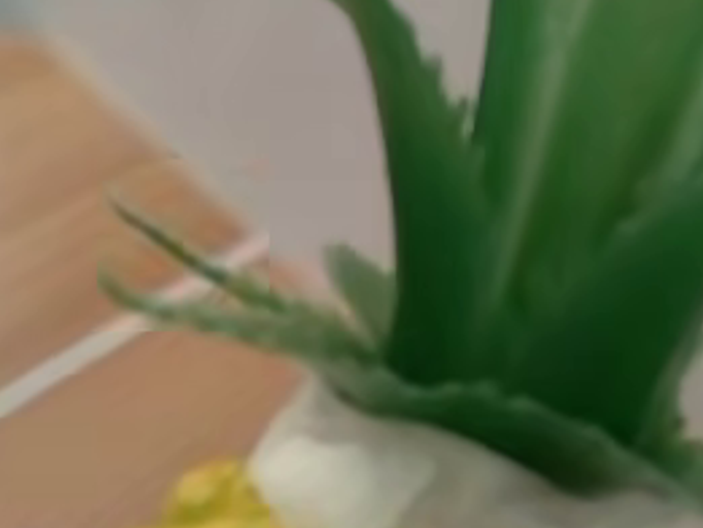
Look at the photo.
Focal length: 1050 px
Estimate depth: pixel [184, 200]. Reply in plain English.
Pixel [184, 200] appears at a camera distance of 20.5 inches.
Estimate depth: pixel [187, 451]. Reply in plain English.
Pixel [187, 451] appears at a camera distance of 16.9 inches.
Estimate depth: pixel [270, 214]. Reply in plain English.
Pixel [270, 214] appears at a camera distance of 19.3 inches.
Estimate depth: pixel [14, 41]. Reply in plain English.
Pixel [14, 41] appears at a camera distance of 23.2 inches.
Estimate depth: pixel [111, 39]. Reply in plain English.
Pixel [111, 39] appears at a camera distance of 20.6 inches.
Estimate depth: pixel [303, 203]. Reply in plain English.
Pixel [303, 203] appears at a camera distance of 18.3 inches.
